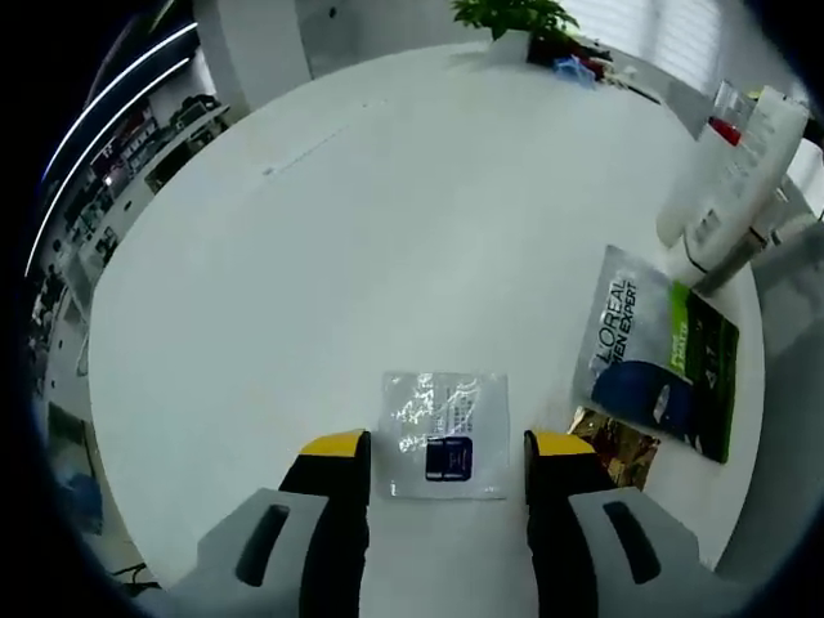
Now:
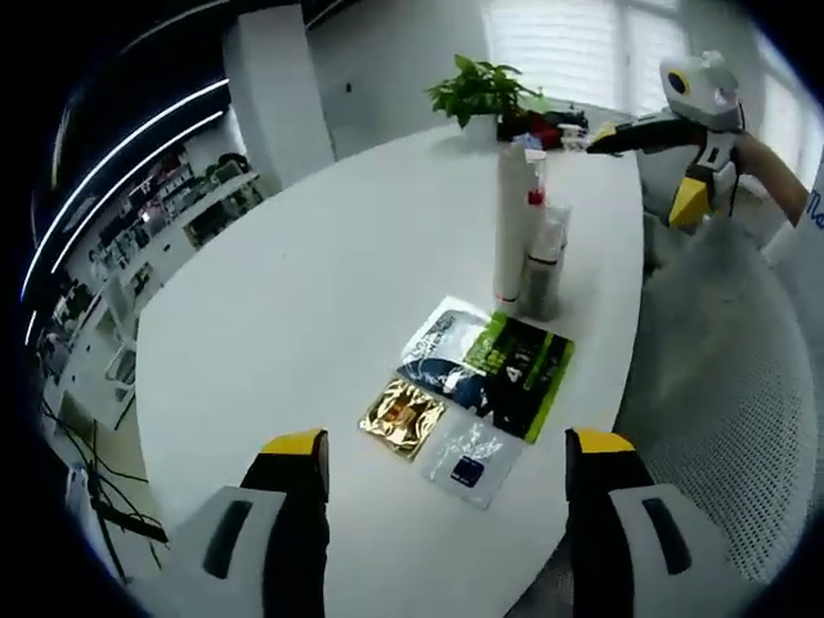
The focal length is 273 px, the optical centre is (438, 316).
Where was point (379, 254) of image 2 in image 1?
[451, 161]
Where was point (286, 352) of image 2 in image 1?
[307, 358]
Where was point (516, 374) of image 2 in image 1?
[714, 378]
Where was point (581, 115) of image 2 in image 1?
[606, 54]
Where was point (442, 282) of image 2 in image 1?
[585, 219]
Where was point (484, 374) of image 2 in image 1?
[690, 381]
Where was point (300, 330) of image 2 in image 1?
[330, 305]
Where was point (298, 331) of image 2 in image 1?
[324, 308]
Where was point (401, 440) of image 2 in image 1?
hidden
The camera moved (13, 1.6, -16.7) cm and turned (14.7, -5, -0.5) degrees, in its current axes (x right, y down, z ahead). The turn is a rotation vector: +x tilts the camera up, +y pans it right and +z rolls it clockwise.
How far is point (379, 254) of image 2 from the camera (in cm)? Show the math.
Match in image 1: (451, 161)
Lens distortion: too large to triangulate
Estimated depth: about 42.3 cm
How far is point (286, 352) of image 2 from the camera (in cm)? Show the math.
Match in image 1: (307, 358)
Lens distortion: too large to triangulate
Estimated depth: about 31.0 cm
